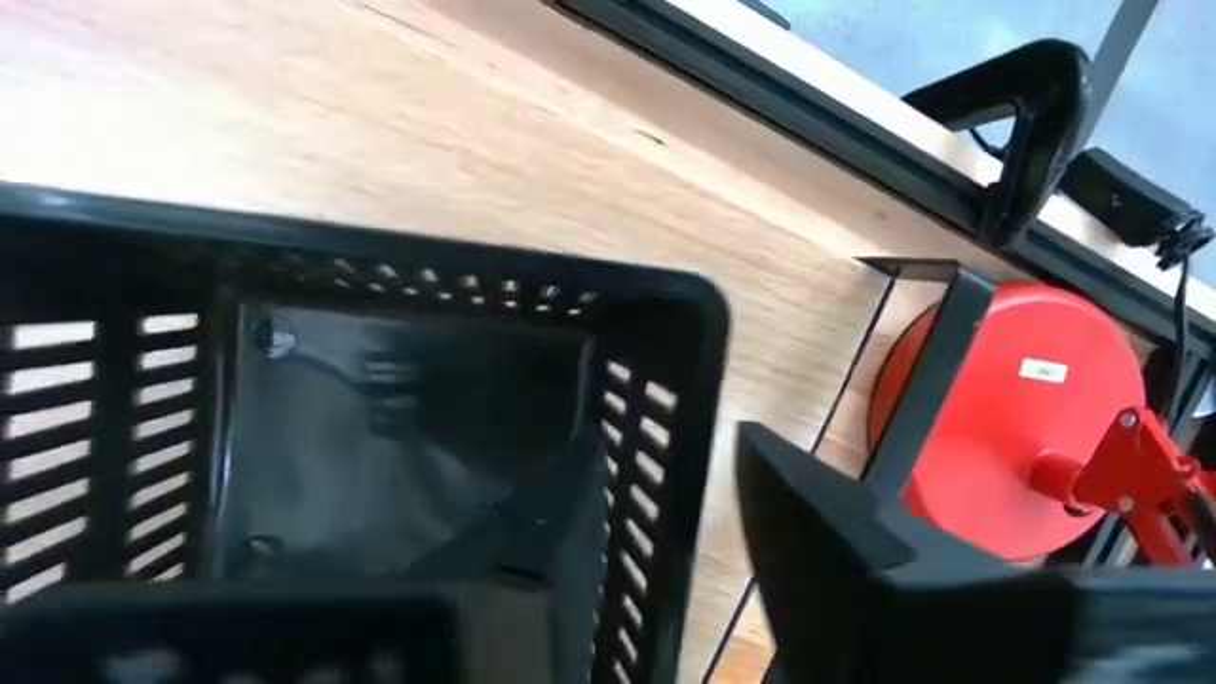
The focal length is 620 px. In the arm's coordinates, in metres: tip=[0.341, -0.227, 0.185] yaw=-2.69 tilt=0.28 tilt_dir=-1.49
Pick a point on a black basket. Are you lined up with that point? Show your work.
Black basket: at (517, 360)
Where the gripper would land: (605, 350)
Offset right in the picture ~ -0.038 m
Offset up in the picture ~ -0.001 m
Picture right, in the arm's axes = (cos(yaw), sin(yaw)) = (cos(-2.69), sin(-2.69)) = (-0.900, -0.436)
Picture up, in the arm's axes = (-sin(yaw), cos(yaw)) = (0.436, -0.900)
Move = offset right * picture right + offset up * picture up = -0.038 * (-0.900, -0.436) + (-0.001) * (0.436, -0.900) = (0.034, 0.017) m
Target = tip + move = (0.341, -0.227) + (0.034, 0.017) = (0.375, -0.210) m
Distance to move = sqrt(0.034**2 + 0.017**2) = 0.038 m
Lined up (within 0.02 m)? 0.038 >= 0.02, so no
